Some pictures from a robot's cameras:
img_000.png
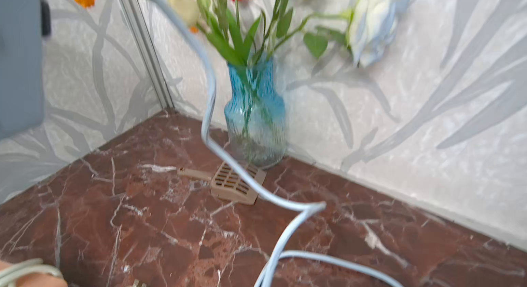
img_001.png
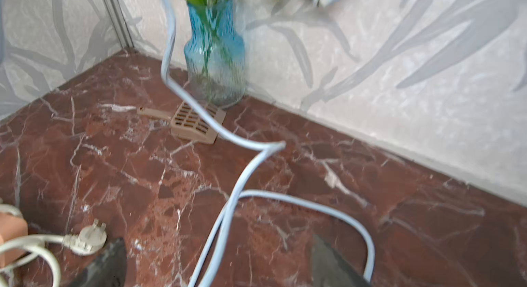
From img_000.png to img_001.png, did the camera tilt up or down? Down
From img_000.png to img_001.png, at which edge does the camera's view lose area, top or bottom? Top
